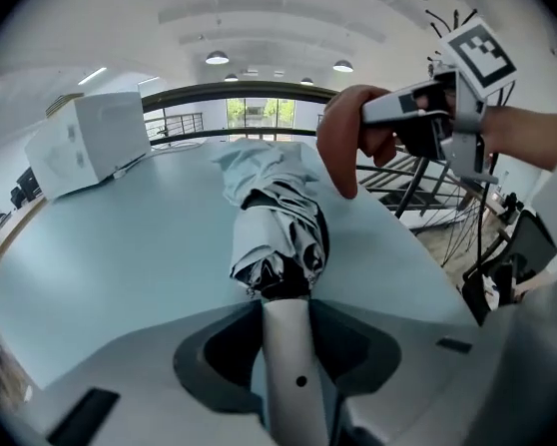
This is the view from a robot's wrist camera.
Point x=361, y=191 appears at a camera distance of 10.8 in.
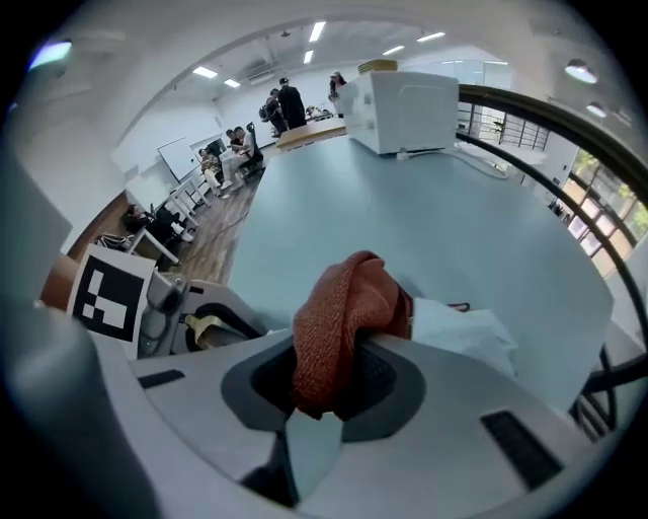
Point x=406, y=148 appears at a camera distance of 15.3 in.
